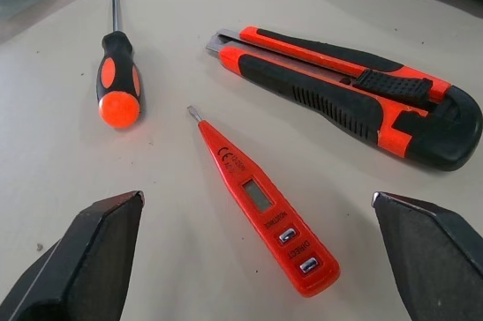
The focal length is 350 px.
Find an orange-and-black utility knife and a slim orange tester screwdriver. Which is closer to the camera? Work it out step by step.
Orange-and-black utility knife: pixel (393, 106), depth ~ 14.4 cm
Slim orange tester screwdriver: pixel (305, 259), depth ~ 12.1 cm
Compare the depths: 12.1 < 14.4
Answer: slim orange tester screwdriver
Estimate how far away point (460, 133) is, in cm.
13.2
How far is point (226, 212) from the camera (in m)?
0.149
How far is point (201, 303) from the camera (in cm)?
13.3
